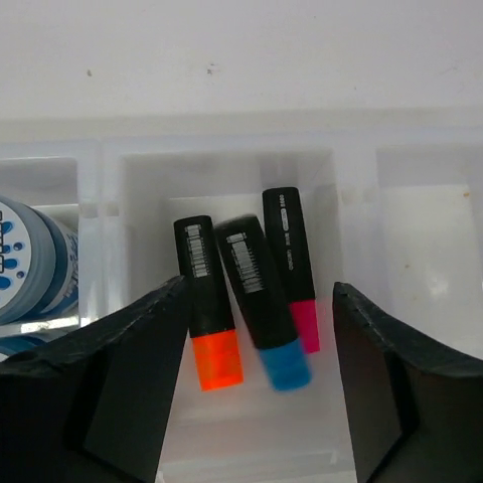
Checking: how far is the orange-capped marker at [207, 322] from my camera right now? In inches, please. roughly 9 in
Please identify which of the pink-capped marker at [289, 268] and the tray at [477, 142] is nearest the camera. the tray
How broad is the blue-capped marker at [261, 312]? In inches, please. roughly 1 in
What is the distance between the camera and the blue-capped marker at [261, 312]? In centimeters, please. roughly 22 cm
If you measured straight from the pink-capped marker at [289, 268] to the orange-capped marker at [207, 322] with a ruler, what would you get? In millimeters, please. roughly 58 mm
